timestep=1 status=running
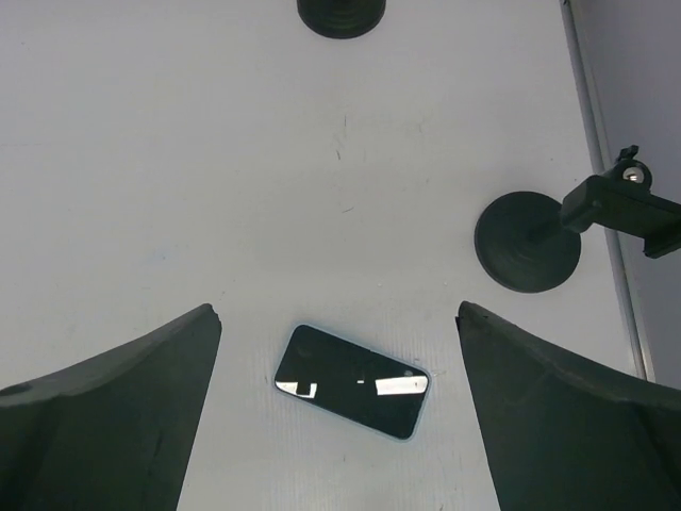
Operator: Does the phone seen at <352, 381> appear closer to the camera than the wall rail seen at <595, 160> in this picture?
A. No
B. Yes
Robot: B. Yes
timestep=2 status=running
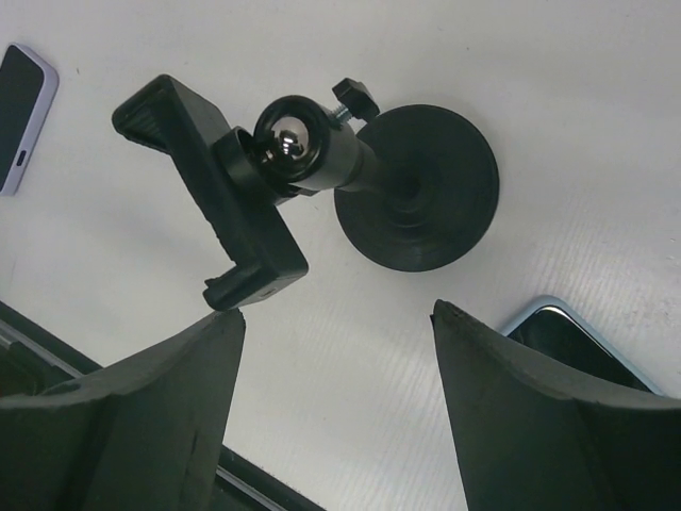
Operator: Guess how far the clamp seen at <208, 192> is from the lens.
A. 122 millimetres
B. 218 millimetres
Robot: A. 122 millimetres
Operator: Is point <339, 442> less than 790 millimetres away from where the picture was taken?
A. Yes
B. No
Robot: A. Yes
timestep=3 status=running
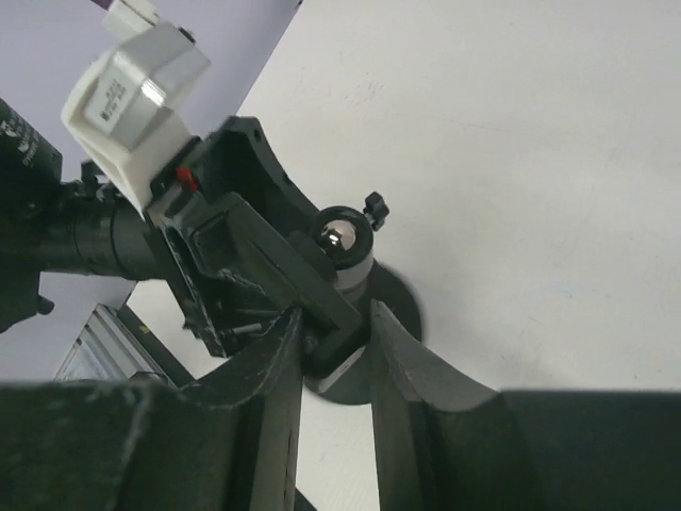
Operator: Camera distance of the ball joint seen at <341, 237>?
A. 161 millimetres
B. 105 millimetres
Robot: A. 161 millimetres
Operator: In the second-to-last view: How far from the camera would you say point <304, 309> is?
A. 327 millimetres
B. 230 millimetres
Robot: A. 327 millimetres
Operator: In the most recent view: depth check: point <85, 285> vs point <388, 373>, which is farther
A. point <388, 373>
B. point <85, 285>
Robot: B. point <85, 285>
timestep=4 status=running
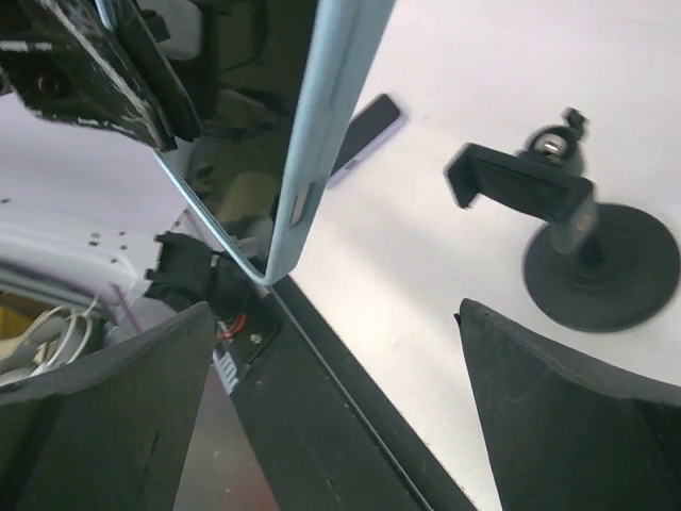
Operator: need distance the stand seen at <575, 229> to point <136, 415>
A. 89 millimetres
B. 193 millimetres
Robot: B. 193 millimetres
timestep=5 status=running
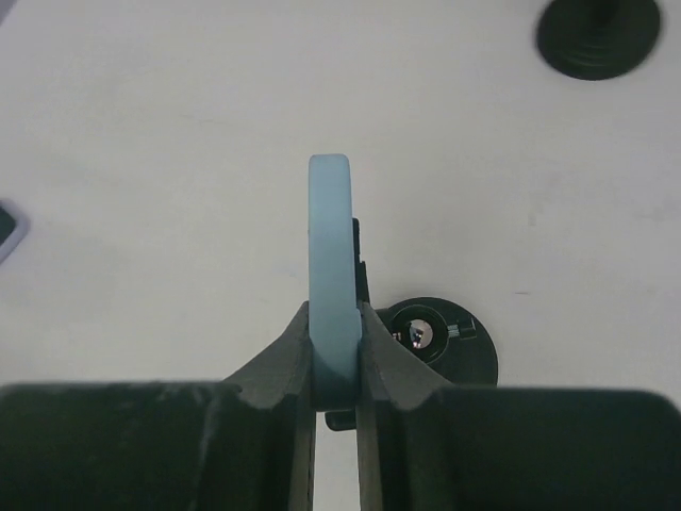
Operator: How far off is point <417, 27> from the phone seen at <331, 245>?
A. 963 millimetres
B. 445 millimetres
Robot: B. 445 millimetres
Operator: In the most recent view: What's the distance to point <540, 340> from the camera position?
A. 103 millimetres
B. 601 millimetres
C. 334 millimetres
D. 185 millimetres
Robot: C. 334 millimetres
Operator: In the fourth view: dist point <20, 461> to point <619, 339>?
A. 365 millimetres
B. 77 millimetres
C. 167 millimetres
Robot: A. 365 millimetres
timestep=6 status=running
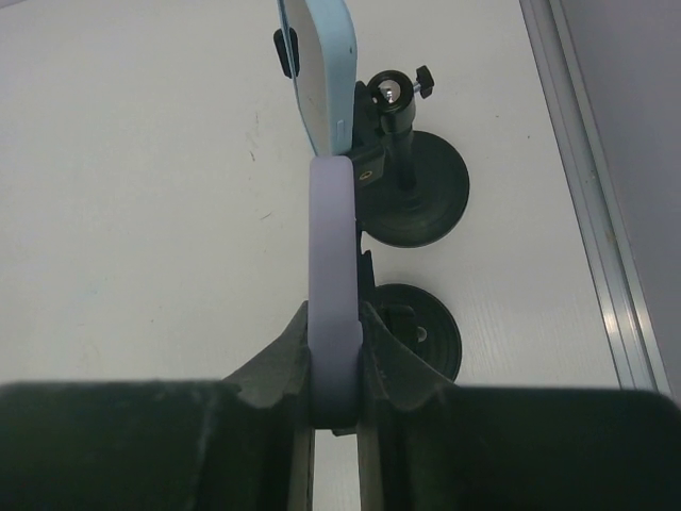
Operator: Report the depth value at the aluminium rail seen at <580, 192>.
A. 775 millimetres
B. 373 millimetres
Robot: B. 373 millimetres
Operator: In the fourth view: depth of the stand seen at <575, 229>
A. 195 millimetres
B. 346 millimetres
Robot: A. 195 millimetres
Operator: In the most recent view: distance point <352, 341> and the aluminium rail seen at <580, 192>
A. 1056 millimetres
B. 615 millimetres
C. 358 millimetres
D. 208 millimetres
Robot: C. 358 millimetres
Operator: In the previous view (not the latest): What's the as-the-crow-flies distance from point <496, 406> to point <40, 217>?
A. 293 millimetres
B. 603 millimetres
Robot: B. 603 millimetres
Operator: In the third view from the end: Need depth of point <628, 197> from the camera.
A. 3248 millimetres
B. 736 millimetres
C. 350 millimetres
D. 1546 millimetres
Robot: C. 350 millimetres
